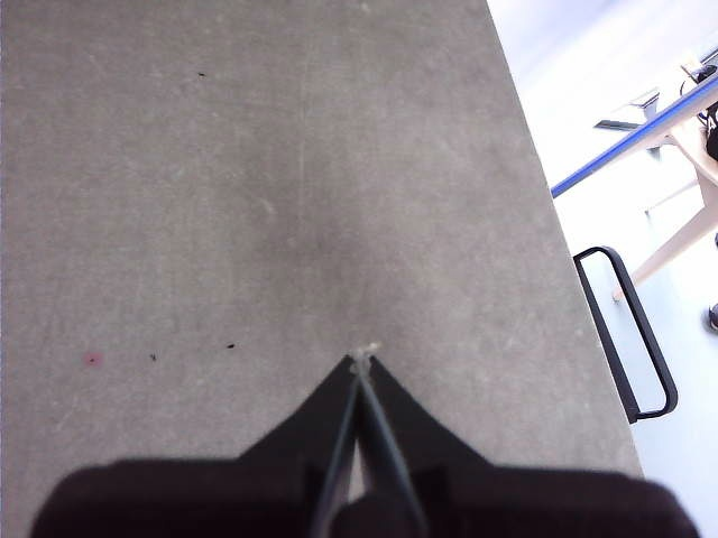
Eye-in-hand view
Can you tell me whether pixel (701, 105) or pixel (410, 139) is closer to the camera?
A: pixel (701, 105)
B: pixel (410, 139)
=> B
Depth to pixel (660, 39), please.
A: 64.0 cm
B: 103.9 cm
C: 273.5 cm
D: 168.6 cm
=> B
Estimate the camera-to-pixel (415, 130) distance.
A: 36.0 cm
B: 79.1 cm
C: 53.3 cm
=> C
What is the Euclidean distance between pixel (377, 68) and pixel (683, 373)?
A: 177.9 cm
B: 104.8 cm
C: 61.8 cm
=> A
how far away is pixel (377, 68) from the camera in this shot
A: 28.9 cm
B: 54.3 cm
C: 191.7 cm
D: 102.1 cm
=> B
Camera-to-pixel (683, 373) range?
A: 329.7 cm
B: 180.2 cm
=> B
